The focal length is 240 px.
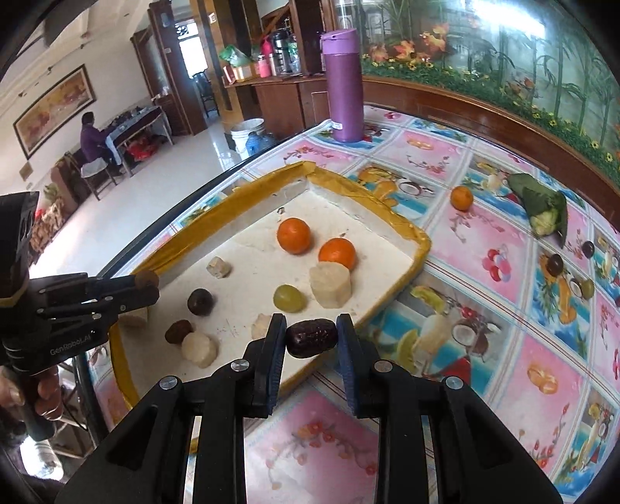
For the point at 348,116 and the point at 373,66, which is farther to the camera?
the point at 373,66

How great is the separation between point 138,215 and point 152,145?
6.626 ft

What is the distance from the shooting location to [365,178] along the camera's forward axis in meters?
0.320

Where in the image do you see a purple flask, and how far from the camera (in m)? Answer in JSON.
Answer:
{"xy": [344, 85], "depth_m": 0.323}

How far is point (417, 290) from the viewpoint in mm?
202

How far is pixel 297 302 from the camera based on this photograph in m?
0.197

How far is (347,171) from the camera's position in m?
0.339

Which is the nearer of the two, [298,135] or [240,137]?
[298,135]

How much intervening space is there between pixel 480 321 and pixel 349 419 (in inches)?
5.61

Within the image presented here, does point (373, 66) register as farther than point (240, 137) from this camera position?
No

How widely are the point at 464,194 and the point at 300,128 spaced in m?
1.387

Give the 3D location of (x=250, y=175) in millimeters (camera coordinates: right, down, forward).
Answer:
(-94, -136, 363)

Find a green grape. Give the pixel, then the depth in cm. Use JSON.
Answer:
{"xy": [288, 297], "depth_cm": 19.6}

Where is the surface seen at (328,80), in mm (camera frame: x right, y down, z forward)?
(35, -310, 330)

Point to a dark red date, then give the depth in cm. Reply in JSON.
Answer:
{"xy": [312, 337], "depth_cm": 11.2}

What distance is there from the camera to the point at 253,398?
6.7cm

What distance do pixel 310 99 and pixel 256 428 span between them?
1524 millimetres

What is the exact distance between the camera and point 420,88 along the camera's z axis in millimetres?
830

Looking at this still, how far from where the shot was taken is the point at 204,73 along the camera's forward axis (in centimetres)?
303.1

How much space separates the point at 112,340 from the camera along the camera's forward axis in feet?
0.533
